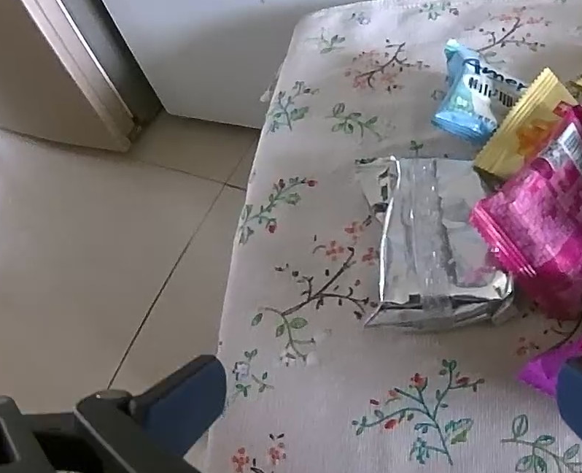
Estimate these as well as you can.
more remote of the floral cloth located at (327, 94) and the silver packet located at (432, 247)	floral cloth
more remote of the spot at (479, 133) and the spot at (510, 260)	spot at (479, 133)
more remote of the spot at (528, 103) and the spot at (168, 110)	spot at (168, 110)
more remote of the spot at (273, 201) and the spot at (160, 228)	spot at (160, 228)
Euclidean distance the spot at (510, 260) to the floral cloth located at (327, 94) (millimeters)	186
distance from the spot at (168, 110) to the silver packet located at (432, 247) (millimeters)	645
